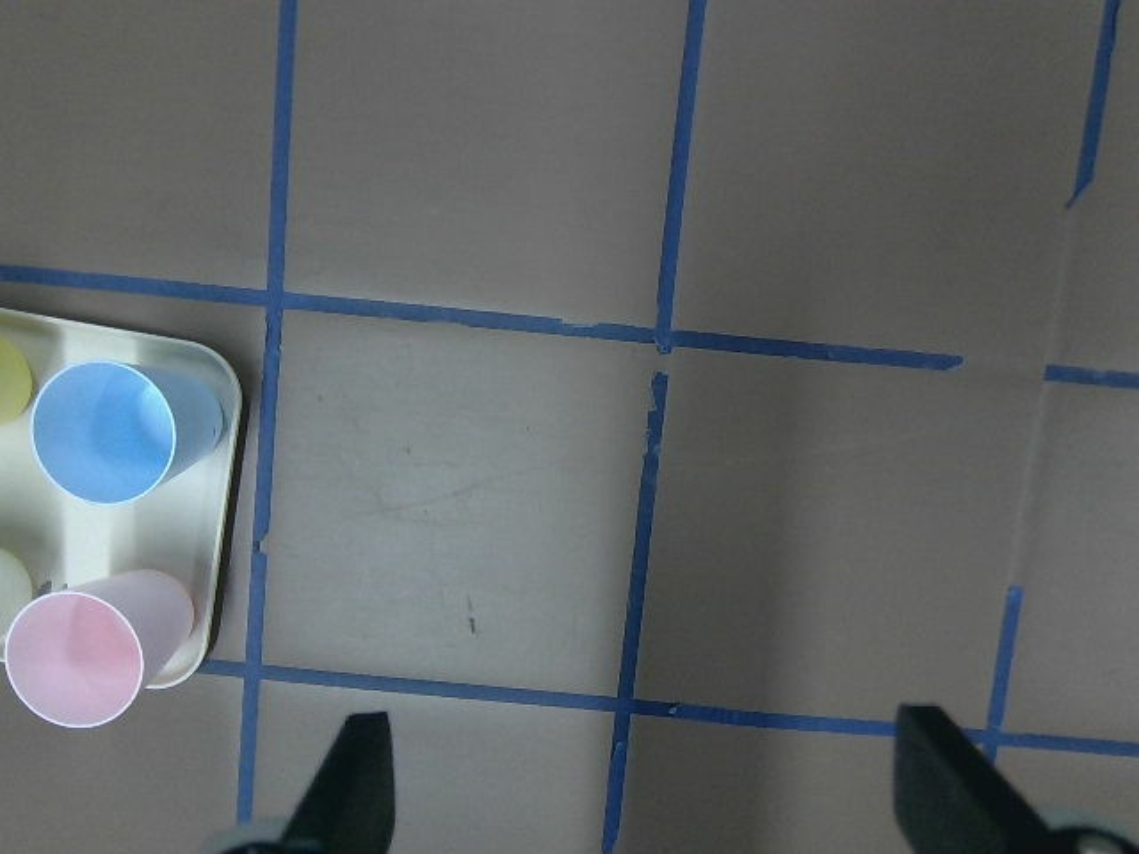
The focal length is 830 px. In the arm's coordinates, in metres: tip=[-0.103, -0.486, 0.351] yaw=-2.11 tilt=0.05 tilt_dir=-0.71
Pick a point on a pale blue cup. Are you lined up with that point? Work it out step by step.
Pale blue cup: pixel (116, 427)
Going straight down, the gripper lands at: (594, 482)
Gap right in the image ≈ -0.282 m
Gap up in the image ≈ 0.042 m
Image right, in the arm's axes = (cos(yaw), sin(yaw)) = (cos(-2.11), sin(-2.11)) = (-0.513, -0.858)
Image up, in the arm's axes = (-sin(yaw), cos(yaw)) = (0.858, -0.513)
Move = gap right * image right + gap up * image up = -0.282 * (-0.513, -0.858) + 0.042 * (0.858, -0.513) = (0.181, 0.220) m
Target = tip + move = (-0.103, -0.486) + (0.181, 0.220) = (0.078, -0.266) m
Length of the move = sqrt(0.181^2 + 0.220^2) = 0.285 m
Lined up (within 0.02 m)? 0.285 >= 0.02, so no
